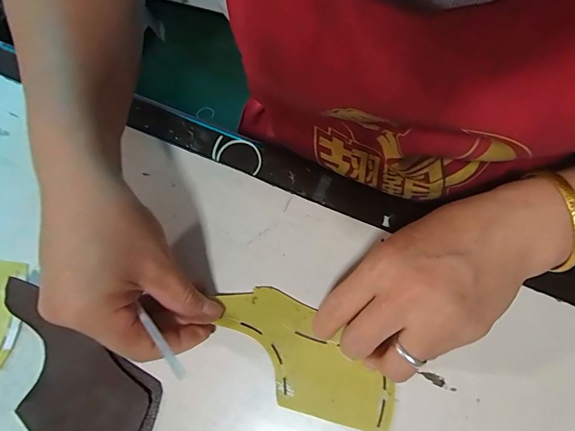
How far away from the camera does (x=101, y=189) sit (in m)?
0.207

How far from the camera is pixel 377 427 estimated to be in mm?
221

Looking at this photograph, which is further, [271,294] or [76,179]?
[271,294]

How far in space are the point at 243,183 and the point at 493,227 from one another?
184 millimetres

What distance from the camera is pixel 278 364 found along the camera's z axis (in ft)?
0.794

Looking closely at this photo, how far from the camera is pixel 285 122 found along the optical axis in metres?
0.268

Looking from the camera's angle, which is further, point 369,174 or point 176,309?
point 369,174

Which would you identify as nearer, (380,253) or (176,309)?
(380,253)

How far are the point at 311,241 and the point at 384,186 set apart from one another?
72 millimetres

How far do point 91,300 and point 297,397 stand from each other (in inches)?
5.46

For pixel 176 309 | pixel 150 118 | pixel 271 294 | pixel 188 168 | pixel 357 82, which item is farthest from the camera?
pixel 150 118

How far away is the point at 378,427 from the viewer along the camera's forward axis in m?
0.221

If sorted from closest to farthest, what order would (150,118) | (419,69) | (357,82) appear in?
(419,69), (357,82), (150,118)

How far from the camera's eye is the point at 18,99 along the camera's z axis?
1.144 ft

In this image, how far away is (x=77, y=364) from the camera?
261 mm

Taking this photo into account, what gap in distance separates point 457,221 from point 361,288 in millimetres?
67

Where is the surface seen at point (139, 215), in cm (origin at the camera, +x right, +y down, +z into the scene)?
(-8.3, 0.1, 21.7)

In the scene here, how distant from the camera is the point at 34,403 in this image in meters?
0.253

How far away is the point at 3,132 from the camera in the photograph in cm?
33.8

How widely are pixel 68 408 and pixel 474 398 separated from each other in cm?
27.8

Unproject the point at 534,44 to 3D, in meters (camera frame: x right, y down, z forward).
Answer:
(0.093, -0.064, 0.131)

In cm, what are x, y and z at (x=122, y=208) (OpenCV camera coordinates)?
(-9.0, -0.3, 21.0)

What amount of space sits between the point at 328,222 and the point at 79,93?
174mm
